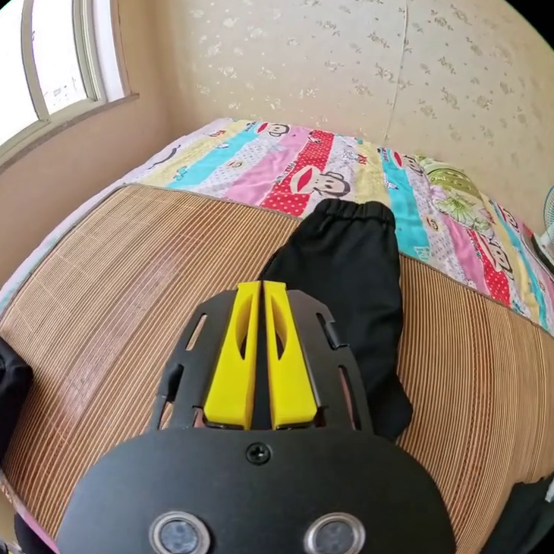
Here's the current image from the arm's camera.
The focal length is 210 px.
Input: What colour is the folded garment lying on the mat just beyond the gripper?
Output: The garment is black.
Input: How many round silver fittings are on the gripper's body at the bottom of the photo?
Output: Two
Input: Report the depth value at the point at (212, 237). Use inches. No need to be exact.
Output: Approximately 16 inches
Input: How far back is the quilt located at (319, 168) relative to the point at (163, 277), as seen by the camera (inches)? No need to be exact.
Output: Approximately 12 inches
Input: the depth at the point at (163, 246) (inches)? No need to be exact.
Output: Approximately 15 inches
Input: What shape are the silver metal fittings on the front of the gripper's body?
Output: Round, like discs
